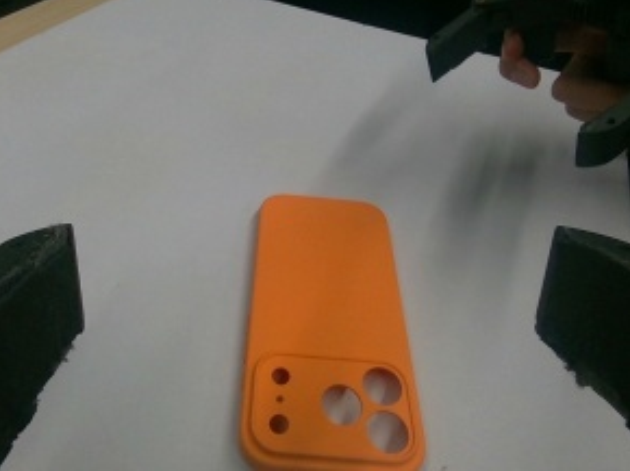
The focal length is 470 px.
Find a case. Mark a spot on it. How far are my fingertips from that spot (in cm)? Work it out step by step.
Where the fingertips would meet: pixel (307, 242), depth ≈ 11.4 cm
Case: pixel (333, 326), depth ≈ 22.1 cm
Ahead = object depth - fingertip depth = 22.1 - 11.4 = 10.7 cm
Right of the fingertips ≈ 2.1 cm
Down from the fingertips ≈ 4.7 cm
Distance = √(ahead² + right² + down²) = √(10.7² + 2.1² + 4.7²) = 11.9 cm
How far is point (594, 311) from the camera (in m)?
0.076
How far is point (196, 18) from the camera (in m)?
0.472
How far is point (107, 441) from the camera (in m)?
0.190
